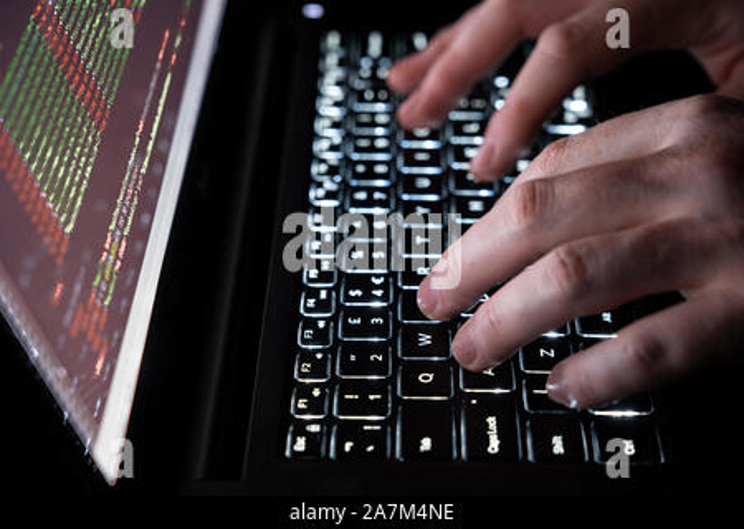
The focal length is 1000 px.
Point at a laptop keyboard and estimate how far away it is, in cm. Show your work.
Position in the image: (377, 309)
Edges: (341, 35), (480, 462)
Apparent size = √((480 − 341)² + (462 − 35)²) = 449 px
True size ≈ 22.0 cm
Distance = focal length × true size / apparent size = 1000 × 22.0 / 449 = 49.0 cm
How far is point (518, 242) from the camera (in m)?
0.467
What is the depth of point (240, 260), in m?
0.529
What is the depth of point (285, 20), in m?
0.651
